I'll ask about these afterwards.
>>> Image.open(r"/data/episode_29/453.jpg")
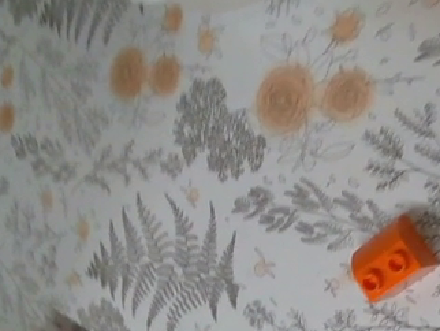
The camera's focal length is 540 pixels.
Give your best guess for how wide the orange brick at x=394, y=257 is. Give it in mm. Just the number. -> 43
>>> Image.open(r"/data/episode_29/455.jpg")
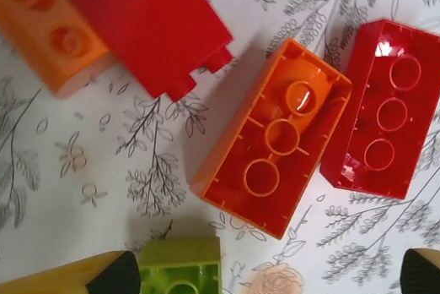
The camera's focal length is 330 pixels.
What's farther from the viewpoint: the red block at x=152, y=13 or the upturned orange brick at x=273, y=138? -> upturned orange brick
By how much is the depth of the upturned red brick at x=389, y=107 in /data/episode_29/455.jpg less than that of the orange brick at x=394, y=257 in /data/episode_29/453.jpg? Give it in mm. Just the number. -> 123
